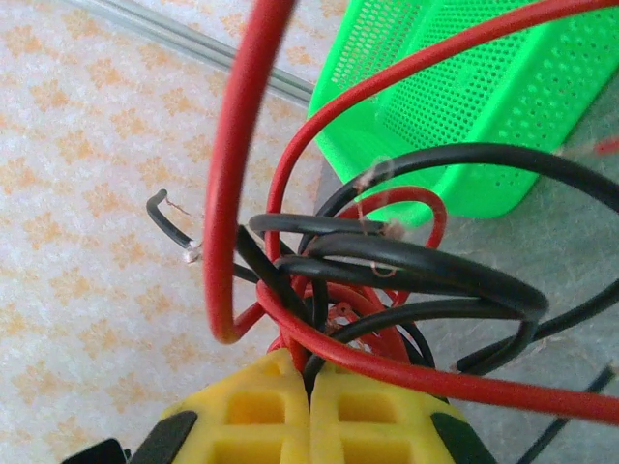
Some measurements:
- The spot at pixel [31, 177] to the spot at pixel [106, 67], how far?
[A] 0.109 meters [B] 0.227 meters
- B
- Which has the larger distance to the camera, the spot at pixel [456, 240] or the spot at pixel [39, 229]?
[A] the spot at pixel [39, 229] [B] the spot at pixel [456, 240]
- A
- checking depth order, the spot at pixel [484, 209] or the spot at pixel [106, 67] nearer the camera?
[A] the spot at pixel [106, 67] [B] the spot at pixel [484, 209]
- B
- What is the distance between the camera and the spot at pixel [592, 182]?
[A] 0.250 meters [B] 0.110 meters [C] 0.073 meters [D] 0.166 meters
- C
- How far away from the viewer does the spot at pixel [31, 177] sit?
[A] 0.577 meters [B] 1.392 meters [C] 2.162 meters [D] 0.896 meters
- A
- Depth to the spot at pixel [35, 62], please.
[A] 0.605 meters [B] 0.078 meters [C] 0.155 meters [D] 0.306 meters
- A
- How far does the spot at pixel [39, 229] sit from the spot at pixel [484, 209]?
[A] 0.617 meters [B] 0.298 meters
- A
